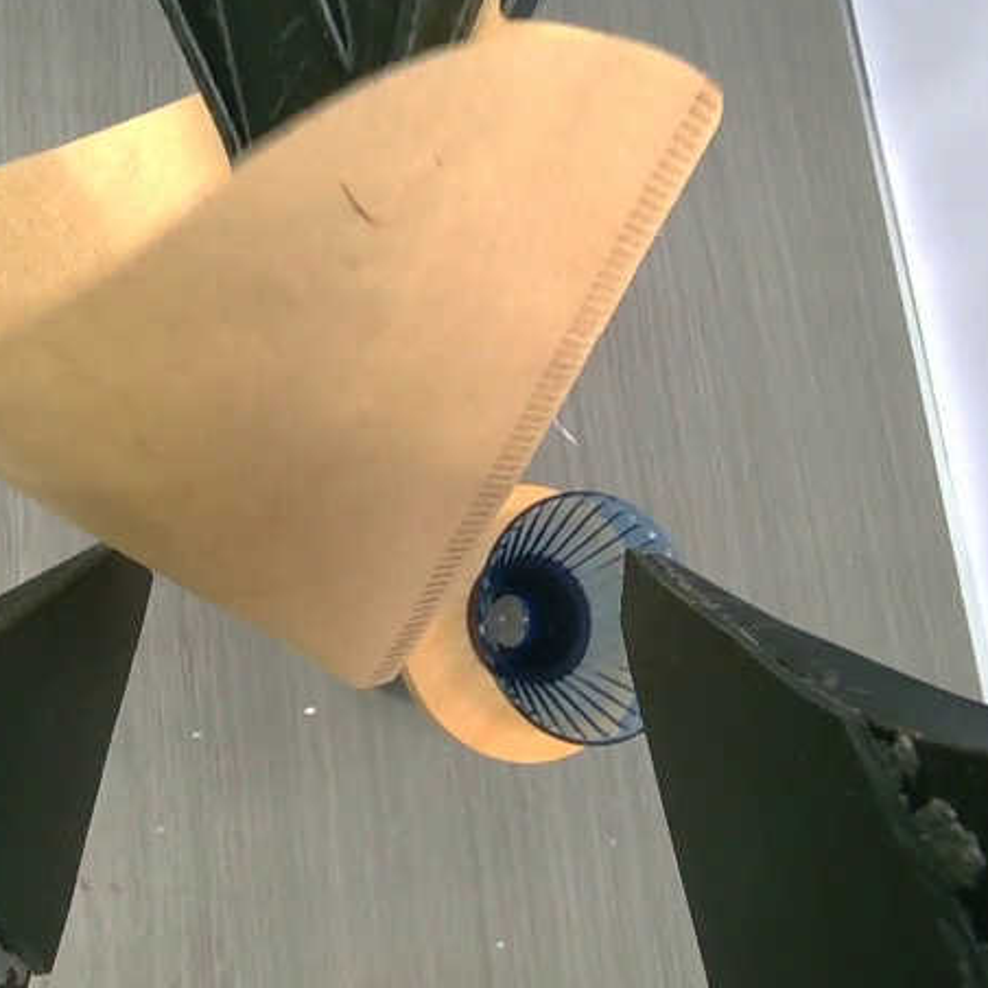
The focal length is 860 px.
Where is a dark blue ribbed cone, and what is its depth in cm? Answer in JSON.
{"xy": [545, 600], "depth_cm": 38.9}
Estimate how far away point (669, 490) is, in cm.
57.7
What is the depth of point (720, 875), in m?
0.105
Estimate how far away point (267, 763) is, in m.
0.460
